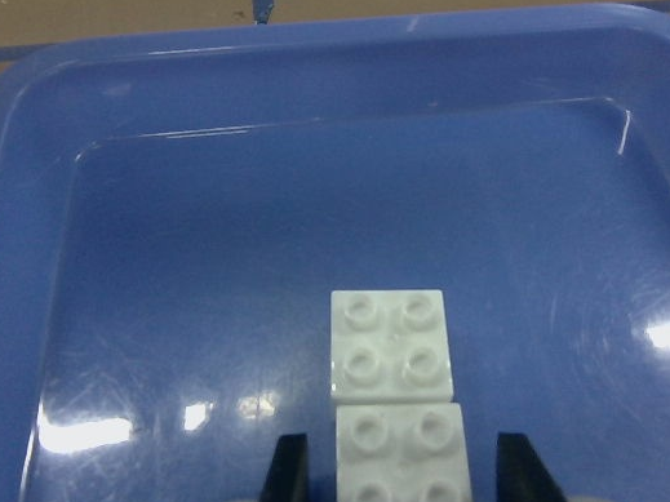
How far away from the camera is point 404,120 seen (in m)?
0.237

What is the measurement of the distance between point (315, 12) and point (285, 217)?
4.90 inches

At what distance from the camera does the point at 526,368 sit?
17.7 centimetres

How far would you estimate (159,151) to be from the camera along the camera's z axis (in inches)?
9.02

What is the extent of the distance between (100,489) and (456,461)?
0.094 meters

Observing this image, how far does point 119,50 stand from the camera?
0.215m

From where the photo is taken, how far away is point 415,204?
0.213 m

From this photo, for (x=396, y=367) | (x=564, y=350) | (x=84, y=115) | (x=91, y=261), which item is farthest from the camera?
(x=84, y=115)

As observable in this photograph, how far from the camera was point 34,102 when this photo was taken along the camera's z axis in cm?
20.9

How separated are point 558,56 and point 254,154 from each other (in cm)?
12.4

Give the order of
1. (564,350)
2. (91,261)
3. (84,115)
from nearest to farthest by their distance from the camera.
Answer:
(564,350)
(91,261)
(84,115)

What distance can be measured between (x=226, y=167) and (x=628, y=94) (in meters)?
0.162

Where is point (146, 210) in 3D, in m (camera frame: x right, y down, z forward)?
(-0.066, -0.014, 0.214)

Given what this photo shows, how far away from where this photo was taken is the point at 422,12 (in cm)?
28.2

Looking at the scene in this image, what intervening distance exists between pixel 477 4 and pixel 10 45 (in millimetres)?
215

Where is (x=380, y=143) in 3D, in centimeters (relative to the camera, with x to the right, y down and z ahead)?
(1.7, -4.1, 23.0)

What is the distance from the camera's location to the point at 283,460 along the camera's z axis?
0.142m

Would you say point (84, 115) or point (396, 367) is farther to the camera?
point (84, 115)

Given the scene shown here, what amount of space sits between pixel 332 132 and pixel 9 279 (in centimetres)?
12.2

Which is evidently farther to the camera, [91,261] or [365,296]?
[91,261]

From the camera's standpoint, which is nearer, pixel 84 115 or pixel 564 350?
pixel 564 350

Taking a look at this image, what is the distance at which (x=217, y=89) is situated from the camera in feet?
0.736

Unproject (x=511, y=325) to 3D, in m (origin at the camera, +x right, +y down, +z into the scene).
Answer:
(0.055, 0.023, 0.185)
